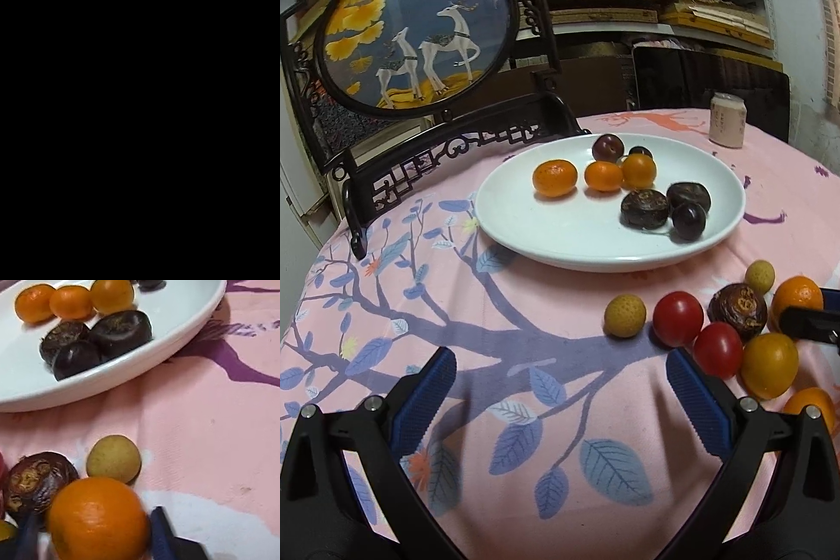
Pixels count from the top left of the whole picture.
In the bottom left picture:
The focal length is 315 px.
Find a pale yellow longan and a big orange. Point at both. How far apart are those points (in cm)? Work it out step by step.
Pale yellow longan: at (113, 459), depth ~ 13.9 cm
Big orange: at (98, 527), depth ~ 10.4 cm
Difference across the image ~ 2.2 cm
Depth difference = 13.9 - 10.4 = 3.5 cm
Distance = sqrt(difference across the image**2 + depth difference**2) = sqrt(2.2**2 + 3.5**2) = 4.1 cm
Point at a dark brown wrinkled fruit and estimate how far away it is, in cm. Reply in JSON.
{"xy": [40, 484], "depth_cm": 14.2}
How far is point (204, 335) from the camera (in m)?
0.20
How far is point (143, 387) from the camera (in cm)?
18.8
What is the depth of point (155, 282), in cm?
25.7
